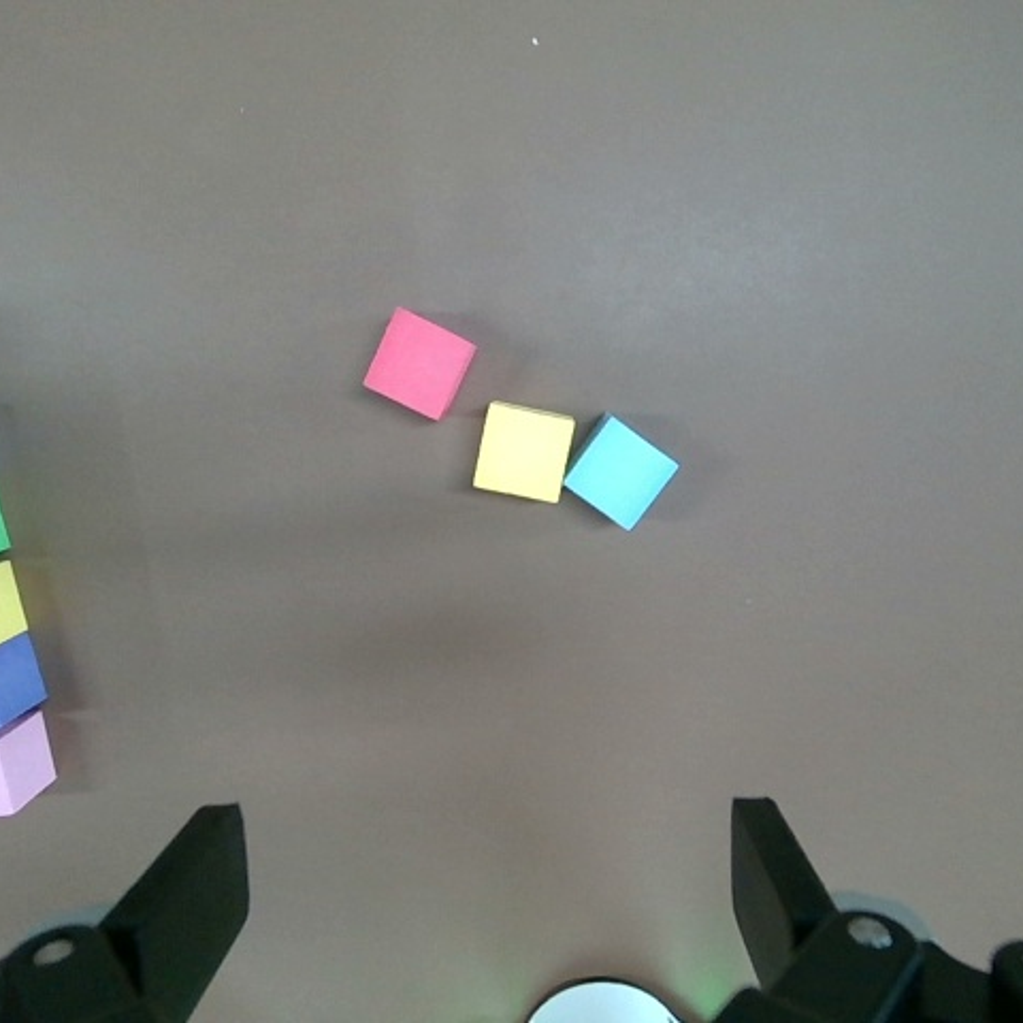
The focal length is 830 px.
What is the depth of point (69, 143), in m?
0.61
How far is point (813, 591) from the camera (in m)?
0.66
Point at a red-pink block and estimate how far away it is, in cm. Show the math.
Position in the image: (418, 367)
Edge pixels: (380, 346), (458, 385)
Size in the image = √((458 − 380)² + (385 − 346)²) = 87 px
Real size ≈ 6.0 cm
Depth = focal length × real size ÷ size in the image = 830 × 6.0 ÷ 87 = 57.2 cm
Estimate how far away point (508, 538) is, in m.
0.66
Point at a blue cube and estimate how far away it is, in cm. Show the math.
Position in the image: (616, 474)
Edge pixels: (583, 446), (653, 498)
Size in the image = √((653 − 583)² + (498 − 446)²) = 87 px
Real size ≈ 6.3 cm
Depth = focal length × real size ÷ size in the image = 830 × 6.3 ÷ 87 = 60.1 cm
